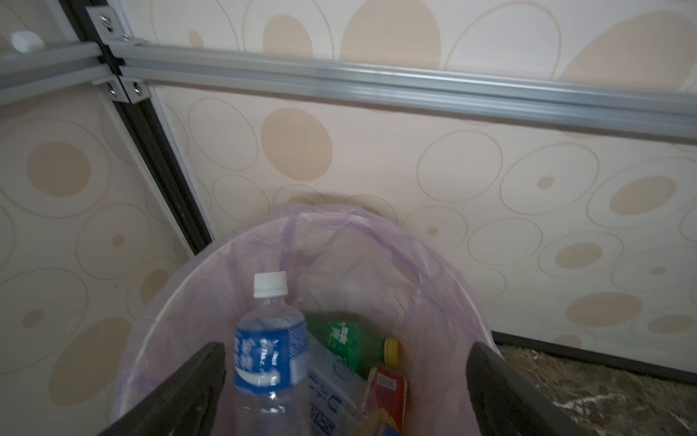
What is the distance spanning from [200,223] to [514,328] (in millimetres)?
673

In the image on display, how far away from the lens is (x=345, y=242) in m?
0.300

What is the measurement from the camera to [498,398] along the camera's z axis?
3.00 inches

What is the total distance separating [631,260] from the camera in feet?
1.202

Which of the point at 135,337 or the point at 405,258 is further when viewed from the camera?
the point at 405,258

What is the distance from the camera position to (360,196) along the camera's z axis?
385 mm

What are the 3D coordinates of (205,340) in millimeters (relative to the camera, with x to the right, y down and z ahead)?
(-140, 114, 243)

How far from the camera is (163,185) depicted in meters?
0.398

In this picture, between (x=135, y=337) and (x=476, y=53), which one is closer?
(x=135, y=337)

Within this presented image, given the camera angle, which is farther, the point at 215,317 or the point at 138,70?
the point at 138,70

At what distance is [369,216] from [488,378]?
0.201 meters

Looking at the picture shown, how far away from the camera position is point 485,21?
0.226 m

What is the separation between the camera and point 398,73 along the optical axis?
0.248m

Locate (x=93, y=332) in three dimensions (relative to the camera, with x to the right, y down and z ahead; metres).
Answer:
(-0.350, 0.147, 0.337)

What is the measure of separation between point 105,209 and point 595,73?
0.589 meters

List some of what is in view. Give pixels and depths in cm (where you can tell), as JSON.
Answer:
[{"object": "blue-labelled bottle", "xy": [269, 354]}, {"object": "green bottle", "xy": [350, 345], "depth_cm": 33.6}]

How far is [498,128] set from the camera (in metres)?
0.284

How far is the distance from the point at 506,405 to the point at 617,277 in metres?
0.504
